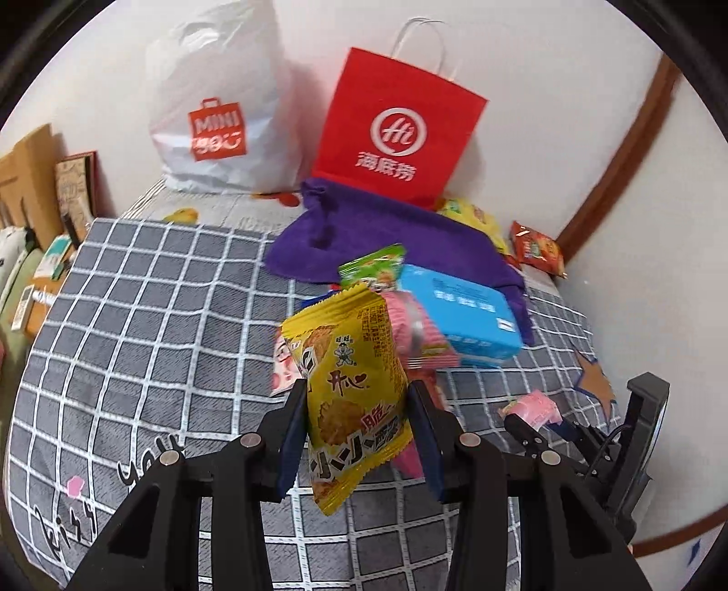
The camera is separated from the point at (275, 254) by 29.7 cm.
The range from the camera to the point at (193, 214) is 33.0 cm.
From the lens, the point at (504, 371) is about 31.6 cm away.
The point at (336, 414) has a depth from the camera of 9.6 cm.
In terms of distance to the camera, between the point at (366, 403) and the point at (545, 204) the larger belongs to the point at (545, 204).
The z-distance from the camera to the point at (180, 316) is 23.0 cm.
The point at (504, 371) and the point at (336, 414) are 29.5 cm apart.
